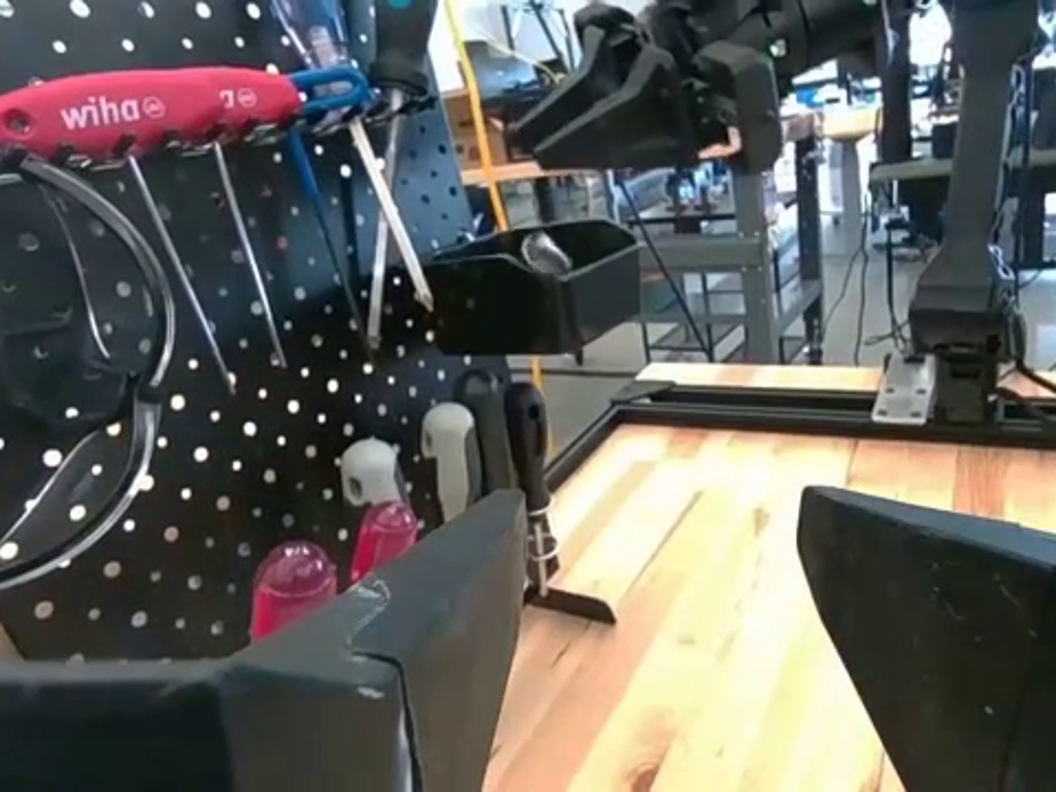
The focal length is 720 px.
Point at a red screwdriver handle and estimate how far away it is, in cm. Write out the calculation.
Location: (91, 111)
Endpoints: (96, 73), (103, 156)
Size in the image = √((103 − 96)² + (156 − 73)²) = 83 px
Actual size ≈ 2.8 cm
Depth = focal length × actual size / size in the image = 720 × 2.8 / 83 = 24.3 cm
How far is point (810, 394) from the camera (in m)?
0.791
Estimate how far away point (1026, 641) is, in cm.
6.2
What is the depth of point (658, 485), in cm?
70.1
